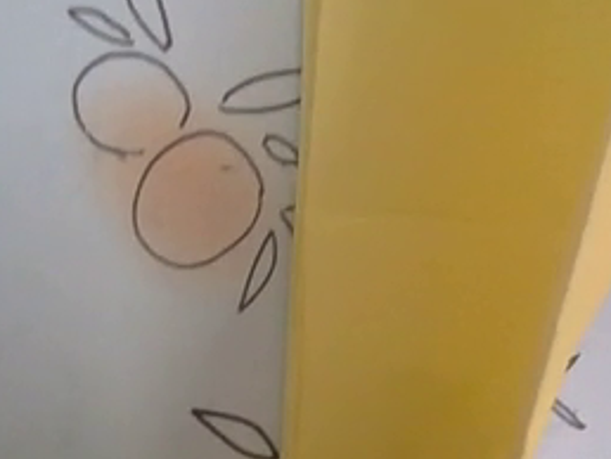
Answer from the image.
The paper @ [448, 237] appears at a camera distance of 9 cm.
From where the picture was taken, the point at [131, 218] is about 8 cm away.
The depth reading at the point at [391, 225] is 9 cm.
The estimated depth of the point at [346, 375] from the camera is 9 cm.
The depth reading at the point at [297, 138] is 9 cm.
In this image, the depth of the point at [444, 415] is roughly 9 cm.
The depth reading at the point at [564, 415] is 10 cm.
